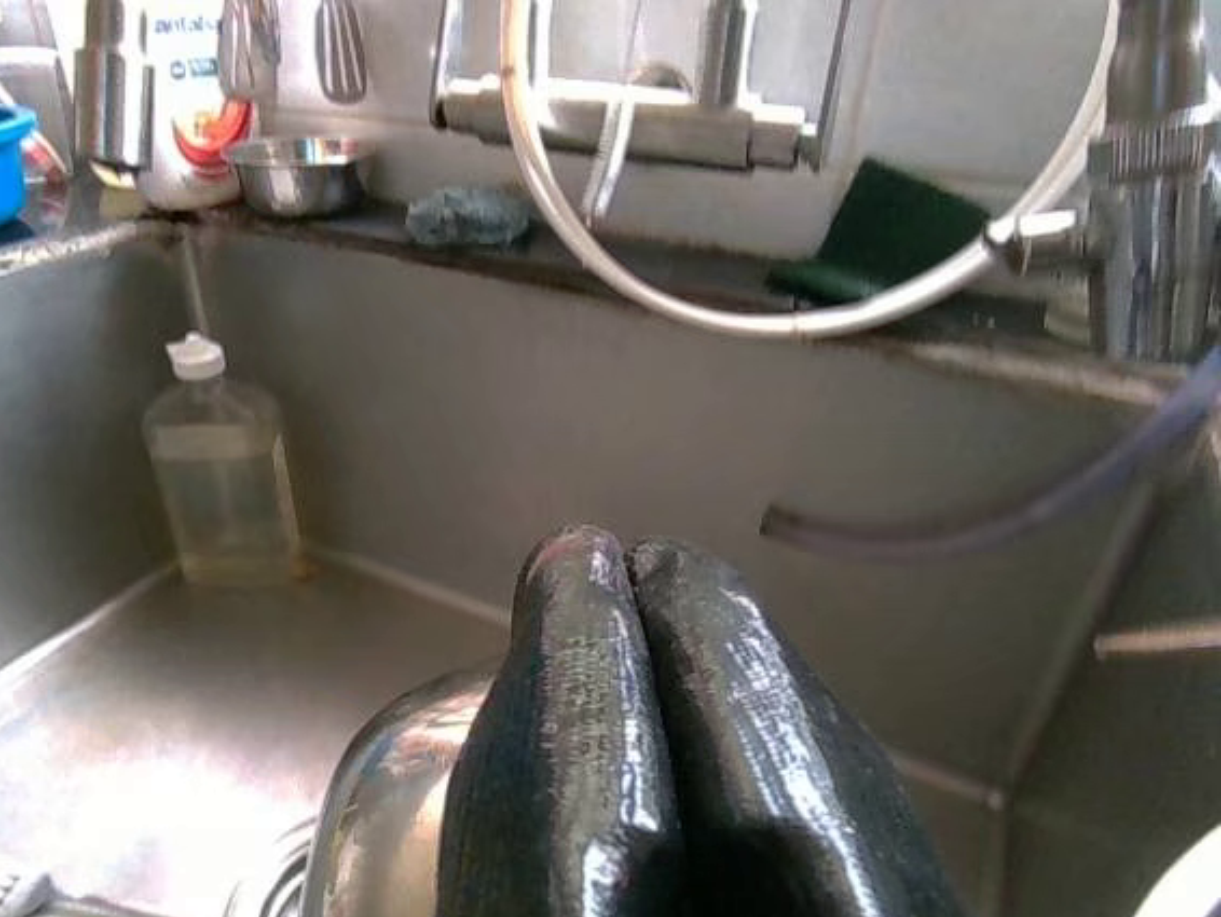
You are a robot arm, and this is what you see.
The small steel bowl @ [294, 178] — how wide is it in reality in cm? 6.8 cm
